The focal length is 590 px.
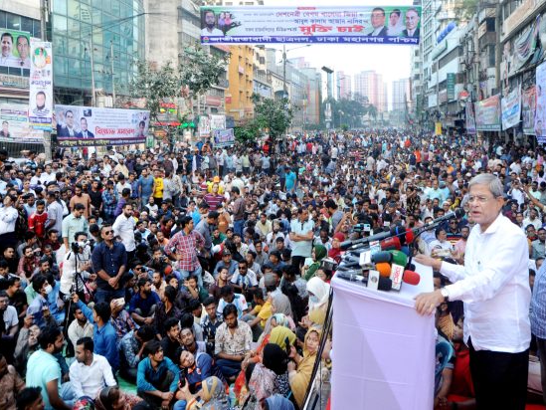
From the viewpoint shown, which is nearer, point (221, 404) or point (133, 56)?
point (221, 404)

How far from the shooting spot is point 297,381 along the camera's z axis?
4.91 metres

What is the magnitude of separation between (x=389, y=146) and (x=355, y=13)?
16.6 meters

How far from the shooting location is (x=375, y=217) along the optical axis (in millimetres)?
10768

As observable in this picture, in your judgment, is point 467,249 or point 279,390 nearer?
point 467,249

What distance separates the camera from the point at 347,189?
1661 cm

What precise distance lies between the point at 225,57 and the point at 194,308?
26952 millimetres

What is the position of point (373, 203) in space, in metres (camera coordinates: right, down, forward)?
(2.14, -0.03, 12.45)

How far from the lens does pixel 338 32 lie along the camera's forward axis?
19389 millimetres

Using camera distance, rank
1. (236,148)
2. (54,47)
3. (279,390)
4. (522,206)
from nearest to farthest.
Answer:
(279,390), (522,206), (236,148), (54,47)

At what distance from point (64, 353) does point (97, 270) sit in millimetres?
1147

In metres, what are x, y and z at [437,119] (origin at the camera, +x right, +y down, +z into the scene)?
(17.61, -9.13, 62.56)

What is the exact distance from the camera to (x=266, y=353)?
5.00 m

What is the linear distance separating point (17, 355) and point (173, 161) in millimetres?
13594

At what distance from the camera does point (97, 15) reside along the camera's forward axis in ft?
116

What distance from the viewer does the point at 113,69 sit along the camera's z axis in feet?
125

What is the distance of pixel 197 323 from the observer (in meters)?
6.88

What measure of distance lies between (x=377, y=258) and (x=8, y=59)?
28493mm

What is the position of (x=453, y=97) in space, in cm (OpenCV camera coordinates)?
(1654, -992, 5351)

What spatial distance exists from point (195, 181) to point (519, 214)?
11.1 meters

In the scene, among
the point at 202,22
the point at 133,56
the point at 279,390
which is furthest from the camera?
the point at 133,56

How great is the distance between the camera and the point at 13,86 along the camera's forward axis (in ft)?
95.6
